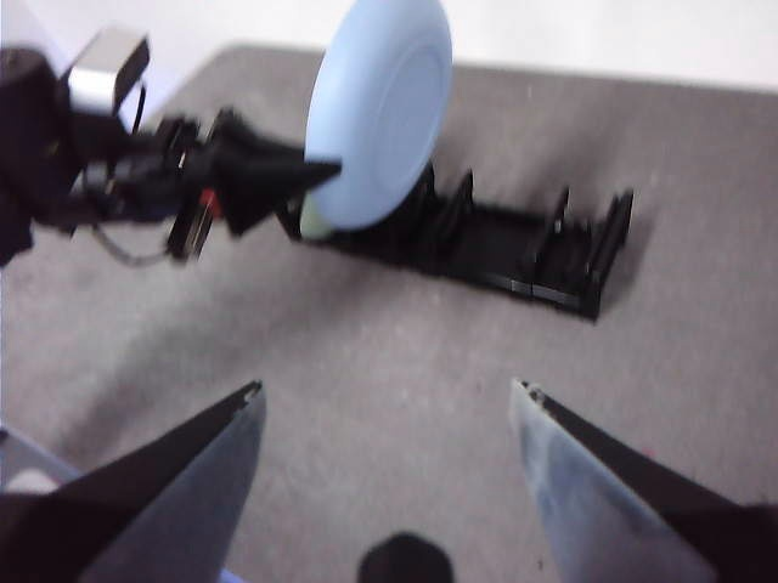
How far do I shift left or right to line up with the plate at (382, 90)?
Left by 1.2 centimetres
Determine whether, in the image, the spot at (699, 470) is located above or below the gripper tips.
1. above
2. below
2
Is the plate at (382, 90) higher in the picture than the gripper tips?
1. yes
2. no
1
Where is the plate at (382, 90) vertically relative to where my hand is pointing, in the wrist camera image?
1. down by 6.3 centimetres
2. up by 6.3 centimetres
2
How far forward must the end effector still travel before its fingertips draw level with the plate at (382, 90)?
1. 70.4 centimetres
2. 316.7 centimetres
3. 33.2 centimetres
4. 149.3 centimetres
3
